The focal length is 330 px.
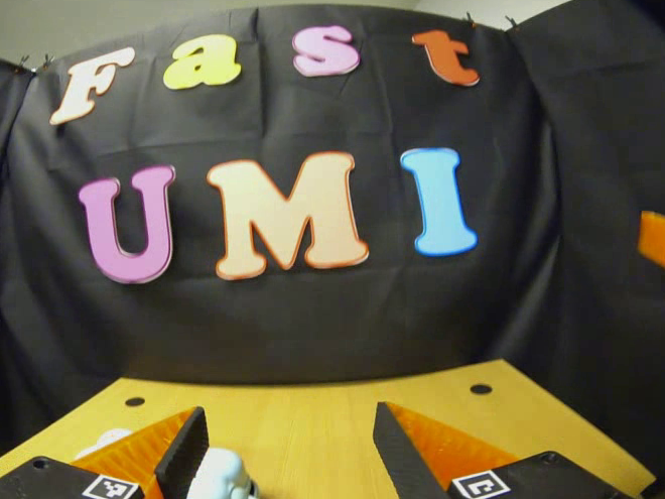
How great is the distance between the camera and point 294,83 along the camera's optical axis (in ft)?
2.105

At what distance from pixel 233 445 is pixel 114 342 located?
48.7 cm

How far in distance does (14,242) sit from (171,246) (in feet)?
1.844

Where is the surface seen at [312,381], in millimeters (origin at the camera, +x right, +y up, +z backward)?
(-42, -374, -744)

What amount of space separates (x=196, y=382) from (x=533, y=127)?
1194mm

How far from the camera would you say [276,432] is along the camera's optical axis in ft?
1.728

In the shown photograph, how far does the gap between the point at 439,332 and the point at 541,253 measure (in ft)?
1.152

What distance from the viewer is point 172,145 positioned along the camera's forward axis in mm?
638

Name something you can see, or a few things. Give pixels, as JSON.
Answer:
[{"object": "wooden worktop", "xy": [311, 449]}]

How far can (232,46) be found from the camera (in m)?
0.602

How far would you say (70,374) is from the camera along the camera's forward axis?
2.124 ft

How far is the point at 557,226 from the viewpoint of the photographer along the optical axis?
687 mm

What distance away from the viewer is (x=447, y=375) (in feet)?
2.327

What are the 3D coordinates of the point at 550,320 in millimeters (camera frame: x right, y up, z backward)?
(575, -189, -679)

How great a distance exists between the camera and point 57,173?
0.631 metres
